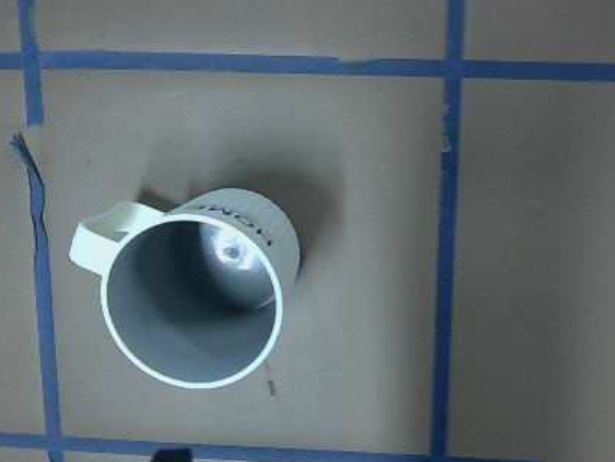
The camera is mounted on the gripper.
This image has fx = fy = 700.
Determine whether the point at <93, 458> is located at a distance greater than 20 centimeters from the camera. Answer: Yes.
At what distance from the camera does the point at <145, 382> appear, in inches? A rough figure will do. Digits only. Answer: 16
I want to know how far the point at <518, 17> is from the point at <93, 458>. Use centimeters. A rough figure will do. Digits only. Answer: 34
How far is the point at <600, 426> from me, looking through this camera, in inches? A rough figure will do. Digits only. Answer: 15
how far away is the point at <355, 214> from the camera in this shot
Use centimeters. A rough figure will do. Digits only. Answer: 36
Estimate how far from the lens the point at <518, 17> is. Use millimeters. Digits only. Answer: 328
